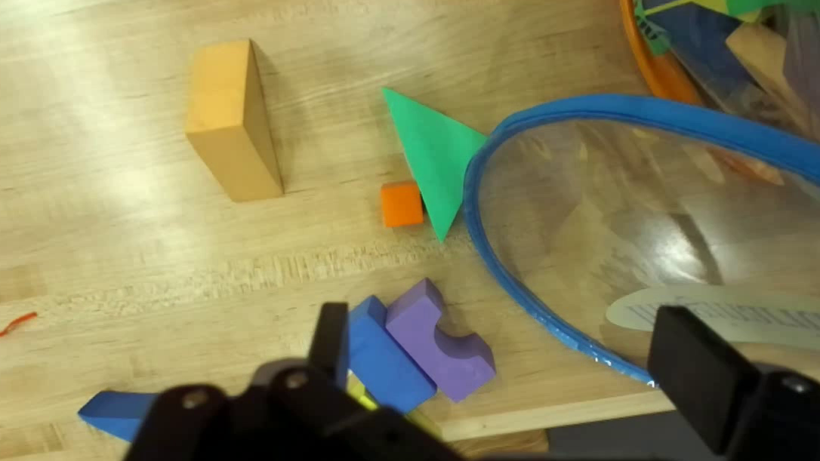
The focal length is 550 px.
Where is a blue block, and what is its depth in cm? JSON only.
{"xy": [397, 384], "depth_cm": 38.1}
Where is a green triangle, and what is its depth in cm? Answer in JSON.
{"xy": [441, 142], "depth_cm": 33.6}
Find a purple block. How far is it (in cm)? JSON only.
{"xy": [454, 360], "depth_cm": 37.5}
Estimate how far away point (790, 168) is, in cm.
14.5
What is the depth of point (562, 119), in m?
0.209
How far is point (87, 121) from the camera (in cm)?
38.1
